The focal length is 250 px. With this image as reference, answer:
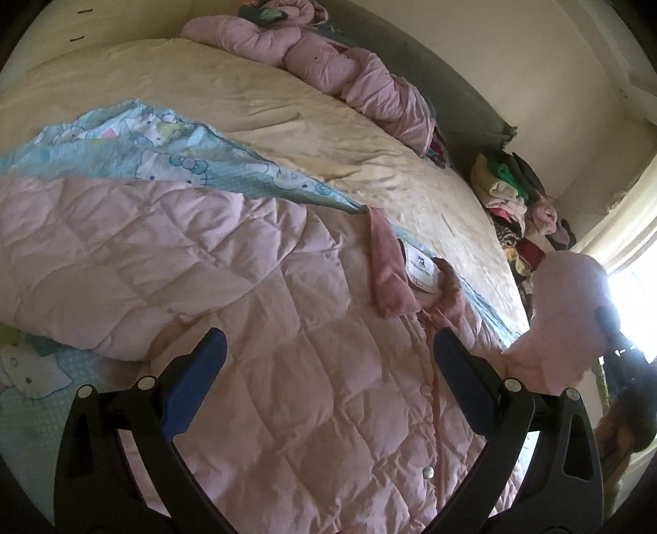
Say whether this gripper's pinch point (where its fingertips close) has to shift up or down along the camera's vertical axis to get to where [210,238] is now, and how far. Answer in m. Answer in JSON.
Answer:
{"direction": "up", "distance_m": 0.055}

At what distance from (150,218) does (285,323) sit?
15.2cm

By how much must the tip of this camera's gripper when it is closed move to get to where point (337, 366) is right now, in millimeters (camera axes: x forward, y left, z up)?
(83, -9, -59)

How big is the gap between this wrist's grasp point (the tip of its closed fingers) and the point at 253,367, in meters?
0.080

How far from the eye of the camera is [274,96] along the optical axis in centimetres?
63.4

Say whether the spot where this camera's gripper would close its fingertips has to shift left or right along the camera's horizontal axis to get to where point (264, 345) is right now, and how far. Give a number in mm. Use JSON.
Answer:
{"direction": "left", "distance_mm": 49}

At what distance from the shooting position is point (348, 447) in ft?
0.535

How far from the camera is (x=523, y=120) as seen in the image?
1.420 metres

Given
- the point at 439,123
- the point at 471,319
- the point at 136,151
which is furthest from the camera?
the point at 439,123

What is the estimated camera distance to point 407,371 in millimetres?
253

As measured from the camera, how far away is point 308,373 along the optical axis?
0.636 feet

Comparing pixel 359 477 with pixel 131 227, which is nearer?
pixel 359 477

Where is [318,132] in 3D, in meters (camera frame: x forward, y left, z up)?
(0.595, 0.024, 0.333)

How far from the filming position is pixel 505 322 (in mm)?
564

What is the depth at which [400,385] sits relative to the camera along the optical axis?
23.7 centimetres

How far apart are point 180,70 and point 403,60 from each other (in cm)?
148.3

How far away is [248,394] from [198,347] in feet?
0.293

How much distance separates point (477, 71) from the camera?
1.281m

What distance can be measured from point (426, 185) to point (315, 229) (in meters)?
0.704

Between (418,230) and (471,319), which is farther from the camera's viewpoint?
(418,230)

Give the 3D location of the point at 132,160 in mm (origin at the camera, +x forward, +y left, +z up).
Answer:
(231, 249, 128)

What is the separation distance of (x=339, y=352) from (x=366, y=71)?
111.8cm

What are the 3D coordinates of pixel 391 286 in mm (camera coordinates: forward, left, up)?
(301, -78, -30)

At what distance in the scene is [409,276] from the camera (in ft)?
1.168

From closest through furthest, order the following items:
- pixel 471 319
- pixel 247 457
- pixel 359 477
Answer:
pixel 247 457
pixel 359 477
pixel 471 319

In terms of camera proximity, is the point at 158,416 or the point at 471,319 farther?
the point at 471,319
